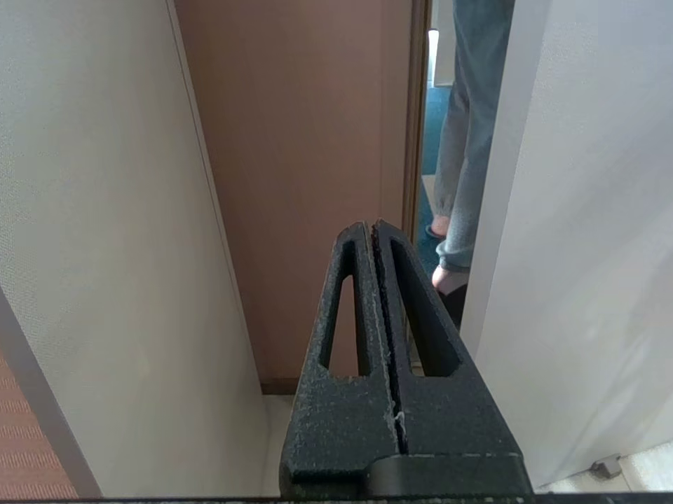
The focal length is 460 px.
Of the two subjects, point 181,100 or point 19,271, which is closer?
point 19,271

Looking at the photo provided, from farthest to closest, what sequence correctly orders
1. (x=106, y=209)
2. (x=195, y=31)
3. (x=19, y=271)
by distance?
(x=195, y=31) > (x=106, y=209) > (x=19, y=271)

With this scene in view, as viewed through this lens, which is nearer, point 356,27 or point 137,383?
point 137,383

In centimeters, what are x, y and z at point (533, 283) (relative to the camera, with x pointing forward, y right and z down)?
(55.5, 23.9, 3.9)

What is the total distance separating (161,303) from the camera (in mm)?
473

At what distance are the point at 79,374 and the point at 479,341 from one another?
45.0 cm

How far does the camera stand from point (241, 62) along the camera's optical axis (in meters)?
0.671

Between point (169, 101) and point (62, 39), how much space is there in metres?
0.220

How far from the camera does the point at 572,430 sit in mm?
756

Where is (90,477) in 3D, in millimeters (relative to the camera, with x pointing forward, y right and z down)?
(326, -181, 166)

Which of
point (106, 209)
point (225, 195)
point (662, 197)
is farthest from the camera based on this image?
point (225, 195)

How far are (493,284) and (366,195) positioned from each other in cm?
32.0

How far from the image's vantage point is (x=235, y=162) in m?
0.742

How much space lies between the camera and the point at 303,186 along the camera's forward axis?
0.775 m

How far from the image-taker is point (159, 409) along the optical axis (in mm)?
444

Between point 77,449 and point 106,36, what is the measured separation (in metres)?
0.350

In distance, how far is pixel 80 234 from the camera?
0.342 m

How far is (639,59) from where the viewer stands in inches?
17.34

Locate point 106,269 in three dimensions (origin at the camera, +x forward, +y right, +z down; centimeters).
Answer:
(37.3, -19.1, 1.5)

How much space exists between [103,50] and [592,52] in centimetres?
44.5

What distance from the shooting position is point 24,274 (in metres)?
0.277

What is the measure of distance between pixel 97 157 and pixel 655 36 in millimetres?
518

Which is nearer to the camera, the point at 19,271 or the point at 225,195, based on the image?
the point at 19,271
